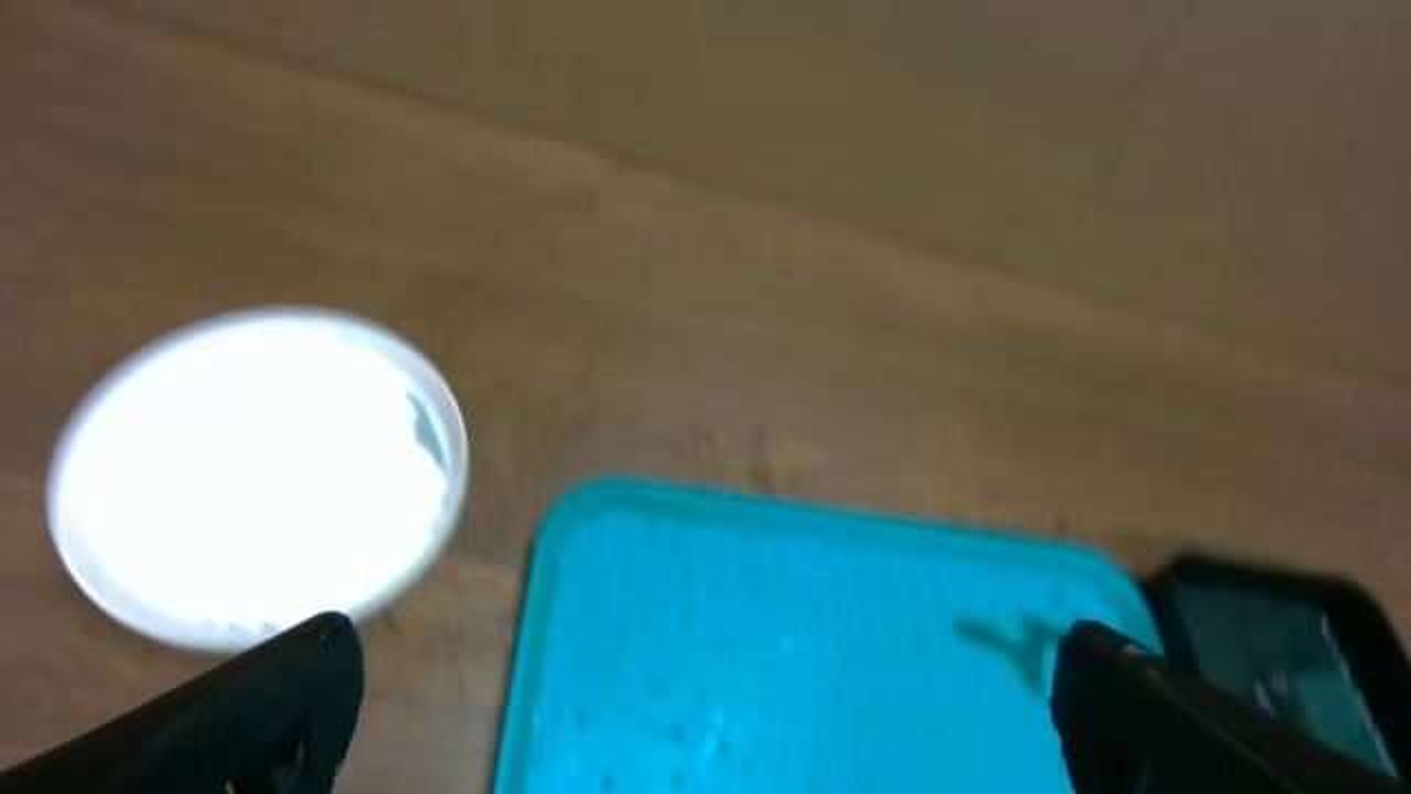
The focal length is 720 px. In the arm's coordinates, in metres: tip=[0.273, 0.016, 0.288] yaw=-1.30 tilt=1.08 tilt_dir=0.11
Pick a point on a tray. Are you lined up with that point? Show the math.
Tray: pixel (838, 660)
Going straight down, the gripper lands: below the picture
Gap right in the picture ~ 0.168 m
Gap up in the picture ~ 0.084 m
Picture right, in the arm's axes = (cos(yaw), sin(yaw)) = (cos(-1.30), sin(-1.30)) = (0.267, -0.964)
Picture up, in the arm's axes = (-sin(yaw), cos(yaw)) = (0.964, 0.267)
Move = gap right * picture right + gap up * picture up = 0.168 * (0.267, -0.964) + 0.084 * (0.964, 0.267) = (0.126, -0.140) m
New position = tip + move = (0.273, 0.016) + (0.126, -0.140) = (0.399, -0.124) m
Length of the move = sqrt(0.126**2 + (-0.140)**2) = 0.188 m
Lined up (within 0.02 m)? 0.188 >= 0.02, so no
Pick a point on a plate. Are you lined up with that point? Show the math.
Plate: pixel (243, 477)
Going straight down, the gripper lands: below the picture
Gap right in the picture ~ -0.166 m
Gap up in the picture ~ 0.149 m
Picture right, in the arm's axes = (cos(yaw), sin(yaw)) = (cos(-1.30), sin(-1.30)) = (0.267, -0.964)
Picture up, in the arm's axes = (-sin(yaw), cos(yaw)) = (0.964, 0.267)
Move = gap right * picture right + gap up * picture up = -0.166 * (0.267, -0.964) + 0.149 * (0.964, 0.267) = (0.099, 0.200) m
New position = tip + move = (0.273, 0.016) + (0.099, 0.200) = (0.372, 0.216) m
Length of the move = sqrt(0.099**2 + 0.200**2) = 0.223 m
Lined up (within 0.02 m)? 0.223 >= 0.02, so no
